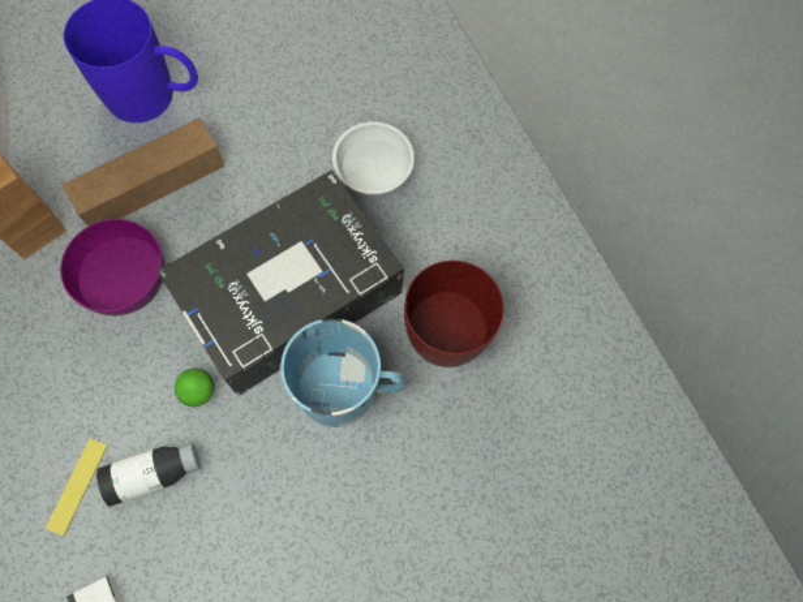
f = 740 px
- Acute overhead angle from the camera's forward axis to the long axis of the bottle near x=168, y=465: 66 degrees
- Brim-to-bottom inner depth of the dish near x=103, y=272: 0.034 meters
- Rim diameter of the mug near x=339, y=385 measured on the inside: 0.094 meters
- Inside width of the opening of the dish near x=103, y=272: 0.111 meters
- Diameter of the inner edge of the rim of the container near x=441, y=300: 0.103 meters
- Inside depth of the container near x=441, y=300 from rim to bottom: 0.079 meters
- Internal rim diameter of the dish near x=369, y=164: 0.091 meters
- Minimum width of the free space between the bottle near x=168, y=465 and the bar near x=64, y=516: 0.015 meters
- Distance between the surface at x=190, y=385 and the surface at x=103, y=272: 0.195 meters
